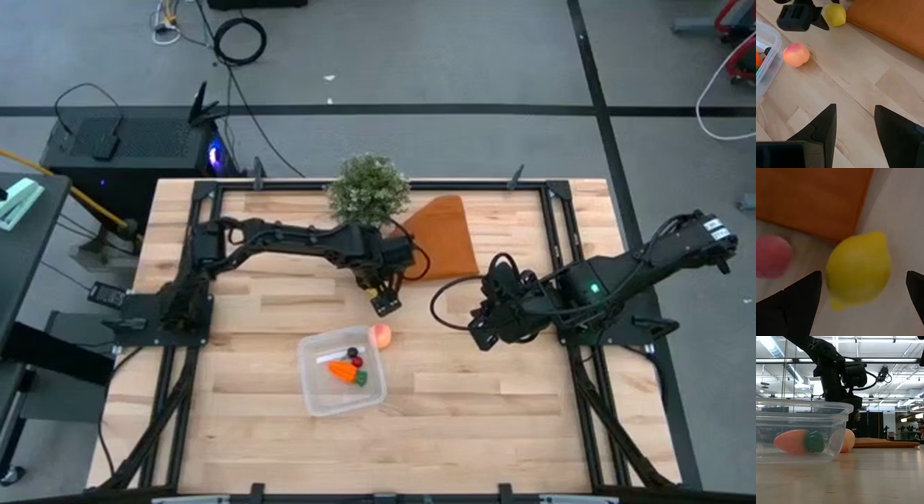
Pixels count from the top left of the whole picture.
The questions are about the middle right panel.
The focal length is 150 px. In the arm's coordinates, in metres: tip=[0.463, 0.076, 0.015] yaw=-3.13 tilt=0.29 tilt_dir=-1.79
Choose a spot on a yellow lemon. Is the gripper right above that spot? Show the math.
Yellow lemon: at (858, 269)
Where the gripper would land: (865, 279)
Offset right in the picture ≈ -0.007 m
Offset up in the picture ≈ 0.011 m
Picture right, in the arm's axes = (cos(yaw), sin(yaw)) = (cos(-3.13), sin(-3.13)) = (-1.000, -0.012)
Picture up, in the arm's axes = (-sin(yaw), cos(yaw)) = (0.012, -1.000)
Move = offset right × picture right + offset up × picture up = -0.007 × (-1.000, -0.012) + 0.011 × (0.012, -1.000) = (0.007, -0.011) m
Target = tip + move = (0.463, 0.076) + (0.007, -0.011) = (0.470, 0.065) m
Length of the move = √(0.007² + (-0.011)²) = 0.013 m
Lined up (within 0.02 m)? 0.013 < 0.02, so yes
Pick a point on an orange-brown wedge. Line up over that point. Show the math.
Orange-brown wedge: at (794, 196)
Where the gripper would land: (865, 279)
Offset right in the picture ≈ -0.049 m
Offset up in the picture ≈ 0.059 m
Picture right, in the arm's axes = (cos(yaw), sin(yaw)) = (cos(-3.13), sin(-3.13)) = (-1.000, -0.012)
Picture up, in the arm's axes = (-sin(yaw), cos(yaw)) = (0.012, -1.000)
Move = offset right × picture right + offset up × picture up = -0.049 × (-1.000, -0.012) + 0.059 × (0.012, -1.000) = (0.050, -0.058) m
Target = tip + move = (0.463, 0.076) + (0.050, -0.058) = (0.513, 0.018) m
Length of the move = √(0.050² + (-0.058)²) = 0.077 m
Lined up before the move (within 0.02 m)? 0.077 ≥ 0.02, so no
